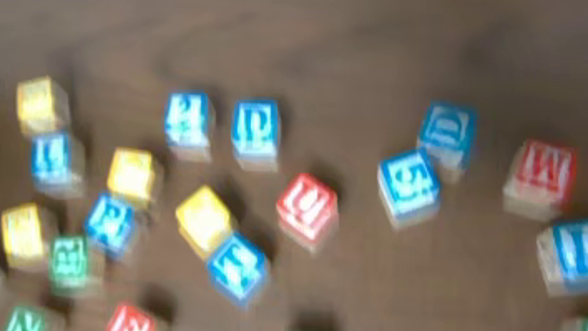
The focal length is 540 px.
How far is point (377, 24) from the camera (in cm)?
41.1
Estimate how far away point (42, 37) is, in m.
0.481
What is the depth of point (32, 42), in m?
0.482
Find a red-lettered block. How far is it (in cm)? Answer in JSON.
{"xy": [306, 207], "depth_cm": 35.6}
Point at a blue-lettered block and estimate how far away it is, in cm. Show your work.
Position in the image: (236, 261)
Opposite edges: (221, 291), (257, 247)
Size in the image = √((257 - 221)² + (291 - 247)²) = 57 px
Physical size ≈ 3.7 cm
Distance = focal length × physical size / size in the image = 540 × 3.7 / 57 = 35.1 cm
